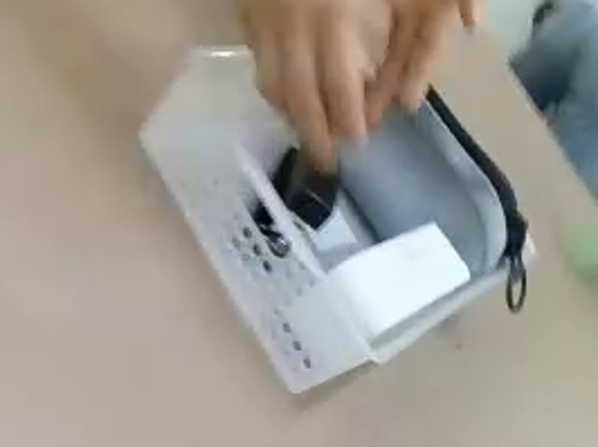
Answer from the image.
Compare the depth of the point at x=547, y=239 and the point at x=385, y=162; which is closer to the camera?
The point at x=385, y=162, it seems.
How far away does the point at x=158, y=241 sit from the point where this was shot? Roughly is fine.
Roughly 19 inches.
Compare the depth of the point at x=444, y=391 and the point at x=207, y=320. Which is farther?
The point at x=444, y=391, it's more distant.
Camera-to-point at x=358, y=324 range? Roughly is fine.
The point at x=358, y=324 sits about 18 inches away.
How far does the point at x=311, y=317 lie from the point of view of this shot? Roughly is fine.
That's 18 inches.
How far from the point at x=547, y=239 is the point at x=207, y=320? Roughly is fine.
Best guess: 21 inches.
